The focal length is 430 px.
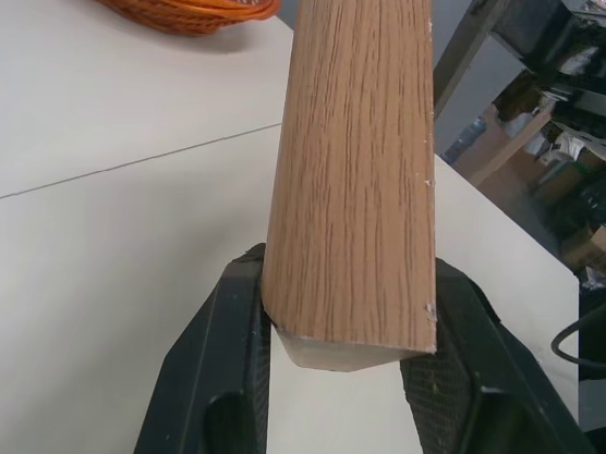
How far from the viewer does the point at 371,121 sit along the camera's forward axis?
80 mm

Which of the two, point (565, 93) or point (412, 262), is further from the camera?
point (565, 93)

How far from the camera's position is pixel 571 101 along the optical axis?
0.565ft

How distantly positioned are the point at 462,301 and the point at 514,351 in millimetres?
12

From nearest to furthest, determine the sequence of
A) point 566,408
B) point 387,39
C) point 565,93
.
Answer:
1. point 566,408
2. point 387,39
3. point 565,93

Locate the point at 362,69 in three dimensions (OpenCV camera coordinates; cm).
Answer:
(1.2, -3.1, 8.5)

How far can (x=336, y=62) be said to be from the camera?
0.285ft

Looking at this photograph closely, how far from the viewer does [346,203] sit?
0.241ft

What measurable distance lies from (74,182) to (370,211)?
27.0cm

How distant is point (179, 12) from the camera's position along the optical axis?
40.2 cm

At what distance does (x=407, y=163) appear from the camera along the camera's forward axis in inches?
3.00

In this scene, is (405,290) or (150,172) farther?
(150,172)

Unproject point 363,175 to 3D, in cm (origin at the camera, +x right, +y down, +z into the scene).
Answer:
(1.0, -0.9, 7.5)

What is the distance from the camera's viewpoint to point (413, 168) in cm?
7.6

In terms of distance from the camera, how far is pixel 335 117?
8.2 cm

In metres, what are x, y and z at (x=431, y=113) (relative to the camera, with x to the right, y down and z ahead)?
(0.024, -0.022, 0.082)

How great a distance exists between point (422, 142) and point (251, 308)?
4.3 cm

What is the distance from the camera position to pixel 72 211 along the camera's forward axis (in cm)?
26.8

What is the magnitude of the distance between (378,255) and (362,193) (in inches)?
0.45

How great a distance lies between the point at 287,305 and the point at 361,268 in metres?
0.01

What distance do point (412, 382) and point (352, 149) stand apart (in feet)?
0.15

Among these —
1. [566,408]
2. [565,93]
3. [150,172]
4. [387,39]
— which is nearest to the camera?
[566,408]

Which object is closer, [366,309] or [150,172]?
[366,309]
